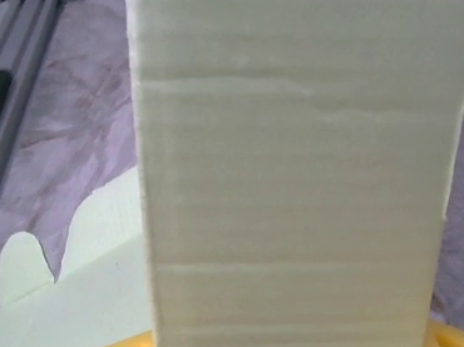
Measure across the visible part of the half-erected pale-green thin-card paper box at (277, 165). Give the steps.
Physical size ≈ 3.8 cm
Edge pixels: (141, 165), (452, 165)
Size in the image = 452 - 141 = 311 px
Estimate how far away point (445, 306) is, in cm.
29.0
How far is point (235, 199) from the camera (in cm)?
6.1
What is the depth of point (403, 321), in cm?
6.9
